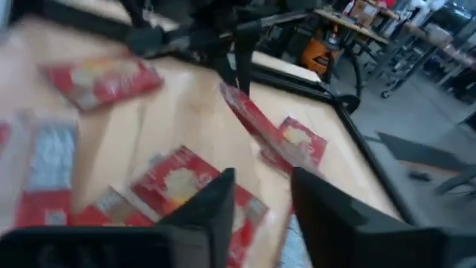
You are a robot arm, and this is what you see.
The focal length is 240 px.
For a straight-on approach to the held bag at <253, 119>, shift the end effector 1 mm left and 7 mm up.
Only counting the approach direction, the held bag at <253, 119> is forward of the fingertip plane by 66 mm.
